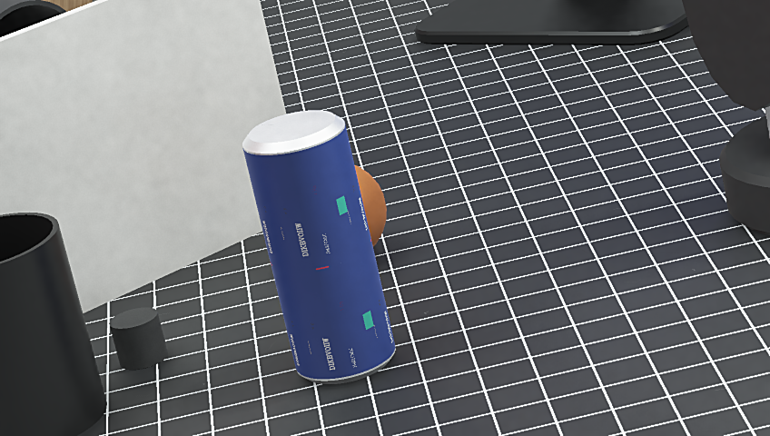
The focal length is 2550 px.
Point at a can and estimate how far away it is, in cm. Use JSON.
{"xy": [320, 246], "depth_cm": 127.9}
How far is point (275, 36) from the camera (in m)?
1.95
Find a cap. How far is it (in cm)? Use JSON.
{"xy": [138, 338], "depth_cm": 137.8}
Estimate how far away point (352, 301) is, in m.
1.29
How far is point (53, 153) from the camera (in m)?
1.45
